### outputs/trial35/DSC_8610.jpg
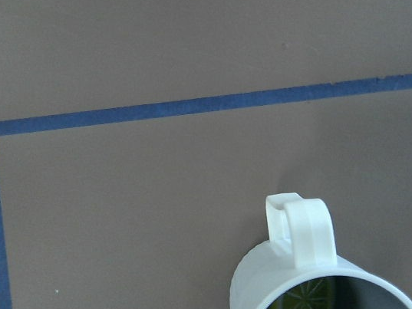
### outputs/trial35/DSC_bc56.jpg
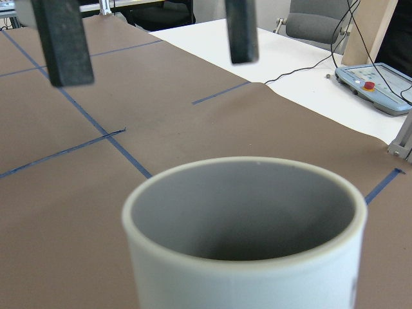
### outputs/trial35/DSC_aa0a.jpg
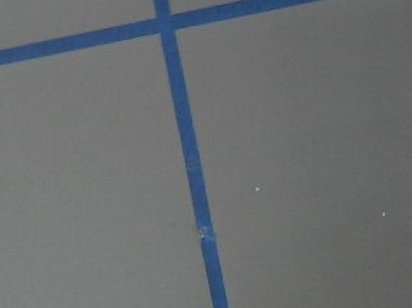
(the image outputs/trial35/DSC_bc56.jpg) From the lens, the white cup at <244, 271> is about 7.8 cm away.
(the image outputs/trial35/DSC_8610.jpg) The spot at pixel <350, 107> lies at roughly 23.7 cm from the camera.
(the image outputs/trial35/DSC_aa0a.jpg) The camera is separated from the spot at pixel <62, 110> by 38.6 cm.
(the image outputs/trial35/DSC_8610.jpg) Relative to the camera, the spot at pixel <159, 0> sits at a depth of 24.4 cm.
